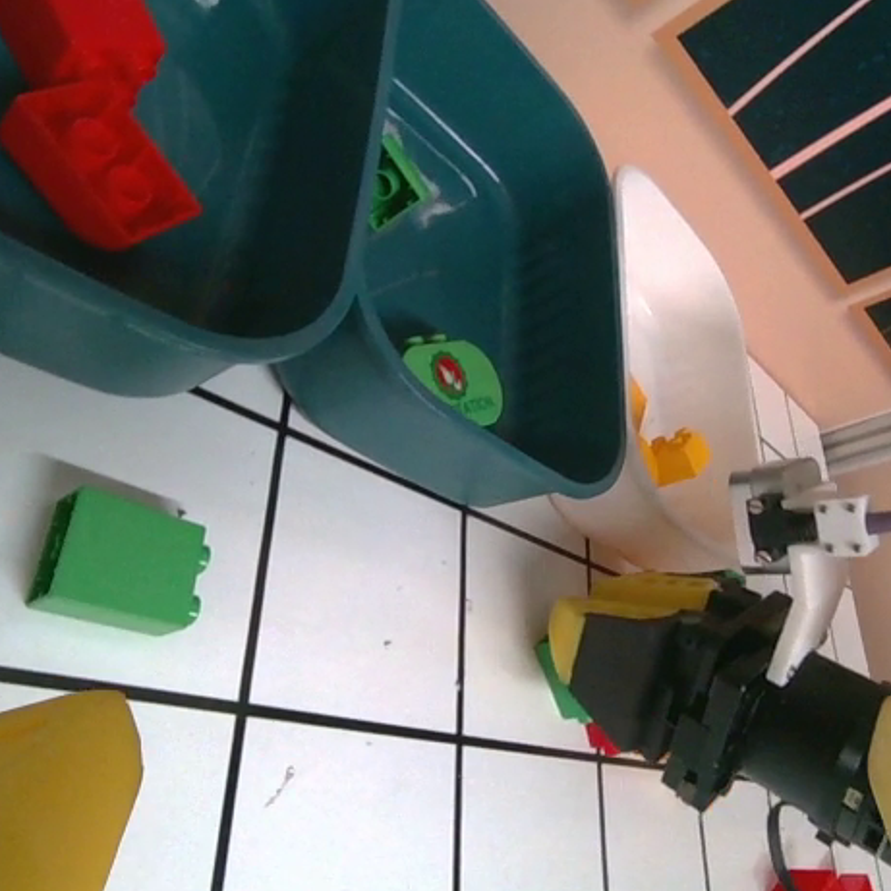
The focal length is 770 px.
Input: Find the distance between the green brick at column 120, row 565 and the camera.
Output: I'd say 20.8 centimetres.
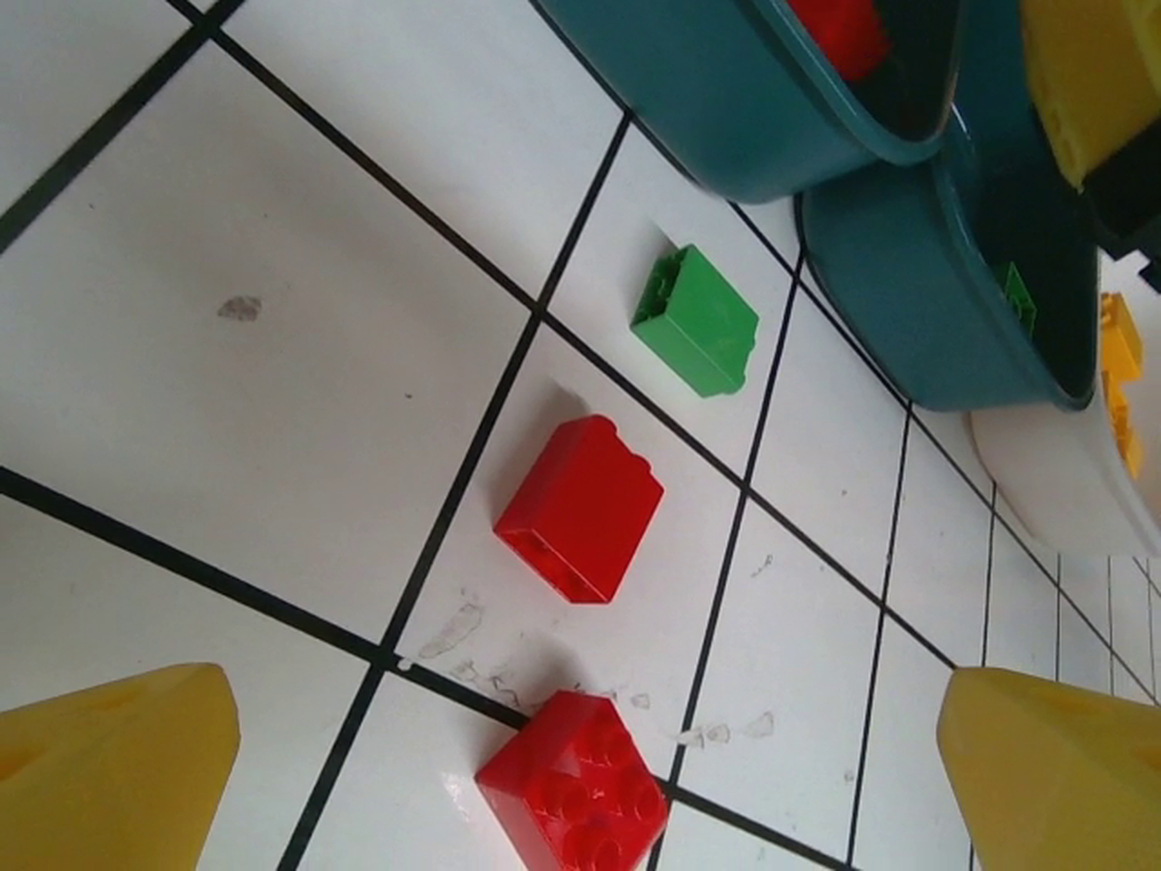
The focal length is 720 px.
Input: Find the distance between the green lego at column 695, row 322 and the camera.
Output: I'd say 22.2 centimetres.
